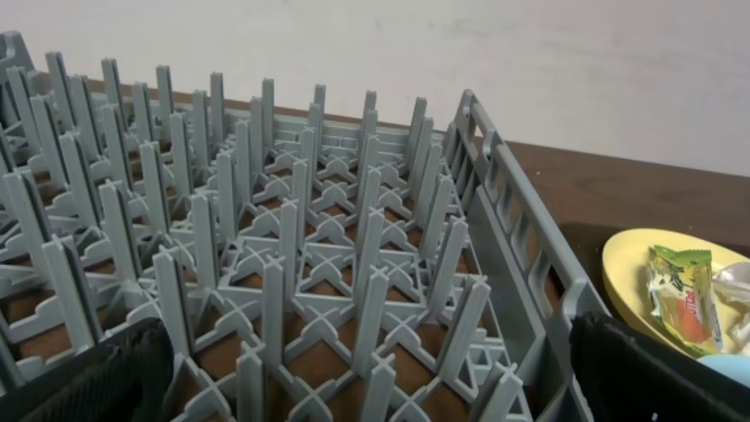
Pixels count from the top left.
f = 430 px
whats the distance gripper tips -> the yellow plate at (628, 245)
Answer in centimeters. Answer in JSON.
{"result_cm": 39.3}

